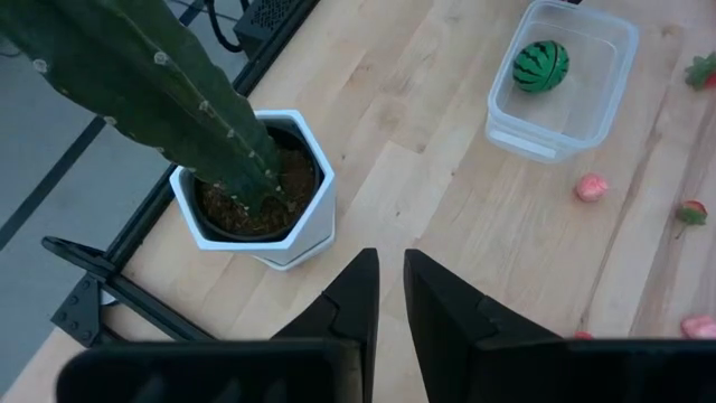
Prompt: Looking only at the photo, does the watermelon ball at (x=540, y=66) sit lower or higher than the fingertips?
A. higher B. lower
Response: A

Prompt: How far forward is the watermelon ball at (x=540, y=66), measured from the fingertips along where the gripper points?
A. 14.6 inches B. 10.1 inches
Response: A

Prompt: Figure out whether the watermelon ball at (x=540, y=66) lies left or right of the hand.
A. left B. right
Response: B

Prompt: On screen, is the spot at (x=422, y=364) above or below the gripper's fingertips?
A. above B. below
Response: B

